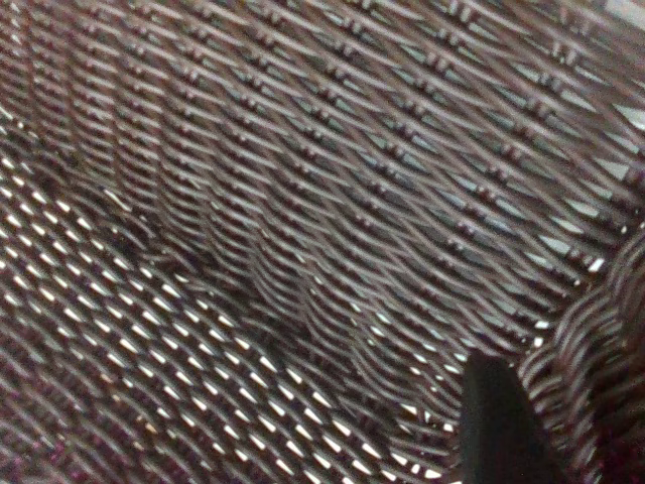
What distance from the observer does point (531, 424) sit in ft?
0.324

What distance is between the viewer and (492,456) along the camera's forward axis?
3.55 inches

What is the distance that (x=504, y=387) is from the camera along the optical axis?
4.33 inches

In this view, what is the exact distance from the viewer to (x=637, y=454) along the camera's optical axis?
0.119 metres

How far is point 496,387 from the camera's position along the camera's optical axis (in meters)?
0.110

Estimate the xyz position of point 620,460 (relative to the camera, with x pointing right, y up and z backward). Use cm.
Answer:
(6.0, -4.2, -12.2)

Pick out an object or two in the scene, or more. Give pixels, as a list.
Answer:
- weave [303,202]

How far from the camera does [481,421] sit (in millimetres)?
104

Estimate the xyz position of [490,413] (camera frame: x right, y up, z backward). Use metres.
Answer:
(0.029, -0.028, -0.102)

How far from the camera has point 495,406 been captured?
10.4 centimetres

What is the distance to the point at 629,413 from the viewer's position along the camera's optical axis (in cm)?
12.2

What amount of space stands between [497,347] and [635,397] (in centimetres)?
6.0
